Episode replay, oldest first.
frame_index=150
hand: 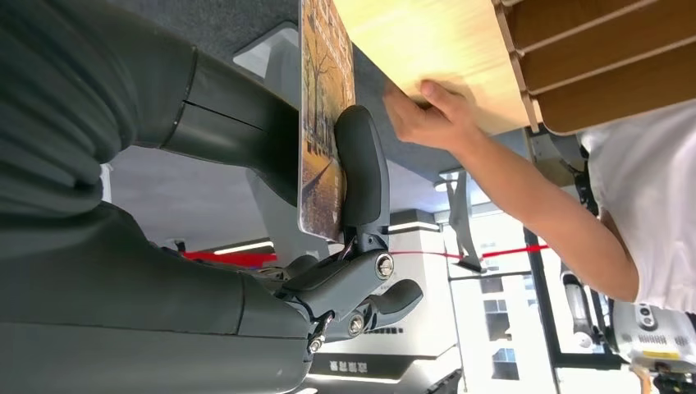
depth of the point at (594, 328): 1.7 metres.
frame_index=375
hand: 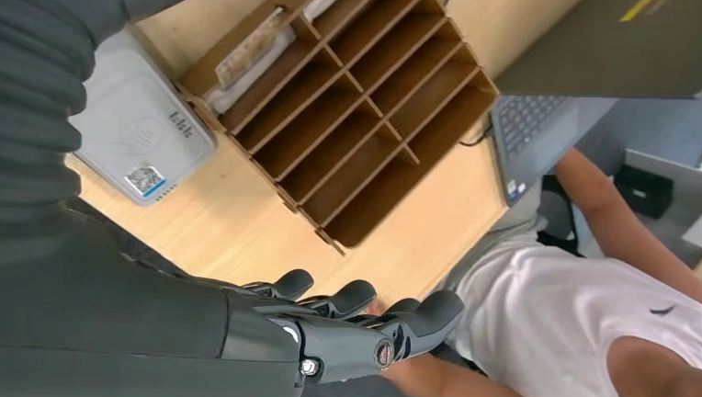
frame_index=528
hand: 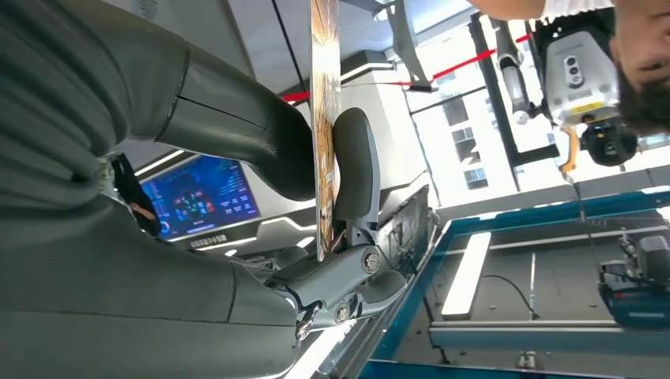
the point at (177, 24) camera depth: 1.1 metres.
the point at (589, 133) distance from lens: 1.6 metres.
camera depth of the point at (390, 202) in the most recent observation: 5.6 metres.
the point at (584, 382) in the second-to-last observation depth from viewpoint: 0.6 metres.
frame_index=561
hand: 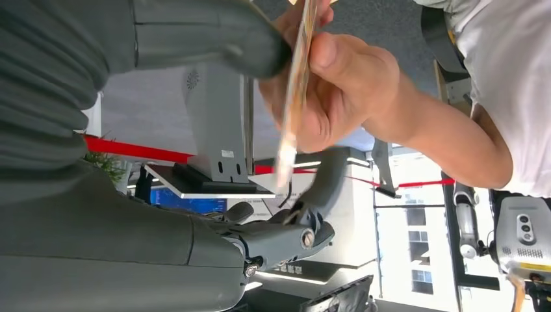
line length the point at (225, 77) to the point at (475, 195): 1.5 metres.
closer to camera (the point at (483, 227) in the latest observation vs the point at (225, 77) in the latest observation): The point at (225, 77) in the latest observation.
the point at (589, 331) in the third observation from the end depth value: 0.7 metres.
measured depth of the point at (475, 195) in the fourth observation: 1.6 metres.
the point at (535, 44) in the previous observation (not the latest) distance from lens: 1.6 metres.
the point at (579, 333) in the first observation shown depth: 1.7 metres.
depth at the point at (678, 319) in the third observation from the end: 0.7 metres.
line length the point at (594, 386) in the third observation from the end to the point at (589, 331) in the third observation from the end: 0.1 metres.
